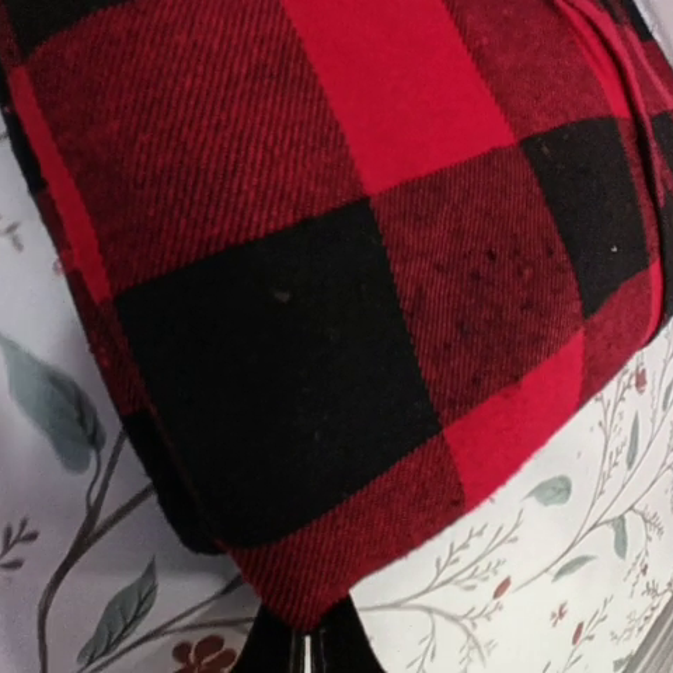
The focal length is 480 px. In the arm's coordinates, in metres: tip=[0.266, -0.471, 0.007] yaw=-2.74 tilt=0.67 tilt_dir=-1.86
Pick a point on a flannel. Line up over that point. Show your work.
Flannel: at (368, 234)
Spot straight below the gripper: (300, 566)
Gap right in the picture ≈ -0.007 m (as if seen from straight overhead; perspective puts the point's pixel right of the landing spot)
Gap up in the picture ≈ 0.063 m
Picture right, in the arm's axes = (cos(yaw), sin(yaw)) = (cos(-2.74), sin(-2.74)) = (-0.920, -0.391)
Picture up, in the arm's axes = (-sin(yaw), cos(yaw)) = (0.391, -0.920)
Move = gap right * picture right + gap up * picture up = -0.007 * (-0.920, -0.391) + 0.063 * (0.391, -0.920) = (0.031, -0.055) m
New position = tip + move = (0.266, -0.471) + (0.031, -0.055) = (0.297, -0.526) m
Distance to move = sqrt(0.031^2 + (-0.055)^2) = 0.063 m
Lined up before the move (within 0.02 m)? 0.063 >= 0.02, so no
